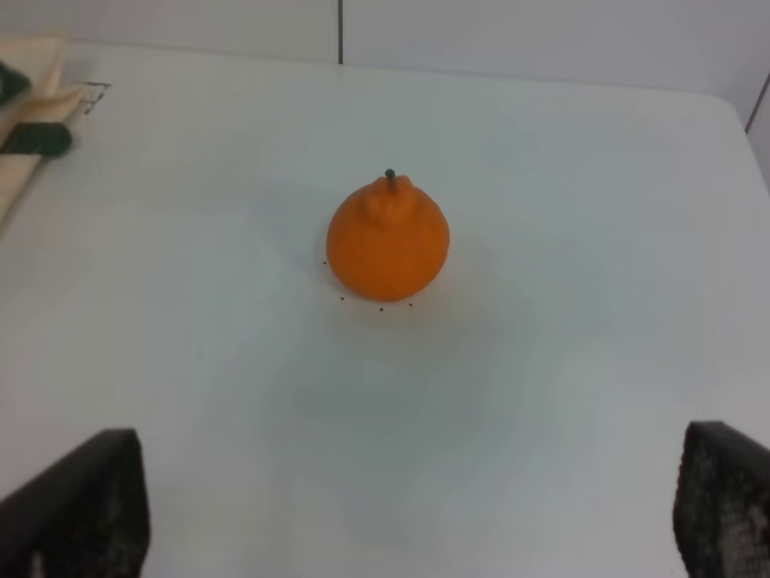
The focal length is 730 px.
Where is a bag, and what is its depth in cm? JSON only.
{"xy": [30, 95], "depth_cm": 61.2}
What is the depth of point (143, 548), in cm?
11.7
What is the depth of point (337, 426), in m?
0.44
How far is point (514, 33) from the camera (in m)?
0.69
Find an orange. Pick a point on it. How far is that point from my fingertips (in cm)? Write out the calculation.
Where the fingertips would meet: at (402, 472), depth ≈ 12.0 cm
Orange: at (388, 241), depth ≈ 45.6 cm
Forward = object depth - fingertip depth = 45.6 - 12.0 = 33.6 cm
Right of the fingertips ≈ -0.2 cm
Down from the fingertips ≈ -6.0 cm
Total distance = √(forward² + right² + down²) = √(33.6² + (-0.2)² + (-6.0)²) = 34.1 cm
